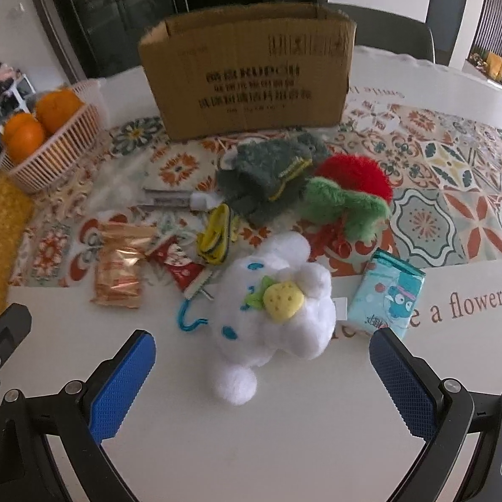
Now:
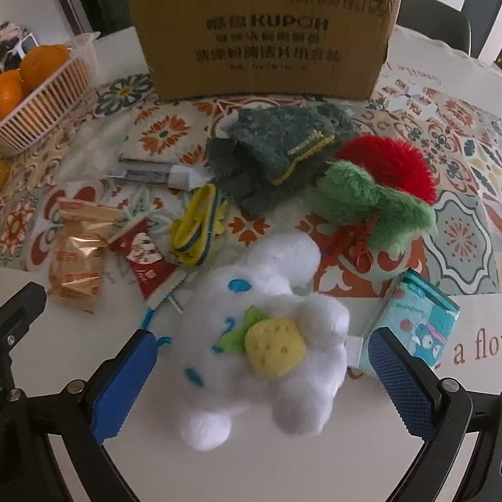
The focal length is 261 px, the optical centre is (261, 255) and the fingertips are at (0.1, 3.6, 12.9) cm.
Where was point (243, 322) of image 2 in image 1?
[260, 286]
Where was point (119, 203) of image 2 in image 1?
[150, 224]
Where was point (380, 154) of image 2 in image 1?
[344, 168]
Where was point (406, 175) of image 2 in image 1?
[364, 180]
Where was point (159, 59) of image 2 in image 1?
[170, 108]
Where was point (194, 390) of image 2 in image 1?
[230, 344]
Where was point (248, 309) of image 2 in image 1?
[263, 278]
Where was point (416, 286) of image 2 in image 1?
[384, 260]
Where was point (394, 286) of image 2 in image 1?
[368, 263]
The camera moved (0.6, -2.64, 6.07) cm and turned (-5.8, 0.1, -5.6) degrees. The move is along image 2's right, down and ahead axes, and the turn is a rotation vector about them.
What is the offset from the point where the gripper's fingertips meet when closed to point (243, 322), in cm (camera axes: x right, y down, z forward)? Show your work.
In image 1: (260, 286)
Lens distortion: small
Corrected for the turn = (260, 286) rotated by (5.8, -0.1, 5.6) degrees = (258, 259)
Disparity in y = 259 - 322 = -63 px
Pixels from centre = 259 - 255 = 4 px
Depth = (focal length * move down - pixels from centre * move ahead) / disparity = (261 * (-2.64) - 4 * 6.07) / (-63) = (-689.04 - 24.28) / (-63) = -713.32 / (-63) = 11.3 cm
Right of the camera = (x - centre x) * depth / focal length = (243 - 261) * 11.3 / 261 = -0.8 cm
Down from the camera = (y - centre y) * depth / focal length = (322 - 255) * 11.3 / 261 = 2.9 cm
From the fingertips = (right, down, depth) - fingertips = (-0.8, 2.9, 11.3) - (0.1, 3.6, 12.9) = (-0.9, -0.7, -1.6) cm
Between the fingers? maybe
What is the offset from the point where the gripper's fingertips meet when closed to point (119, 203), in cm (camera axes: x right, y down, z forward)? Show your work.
In image 1: (150, 224)
Lens distortion: too large to triangulate
Depth: about 20.0 cm
Right of the camera: about -12.5 cm
Down from the camera: about -4.6 cm
From the fingertips = (right, down, depth) - fingertips = (-12.5, -4.6, 20.0) - (0.1, 3.6, 12.9) = (-12.6, -8.2, 7.1) cm
Between the fingers? no
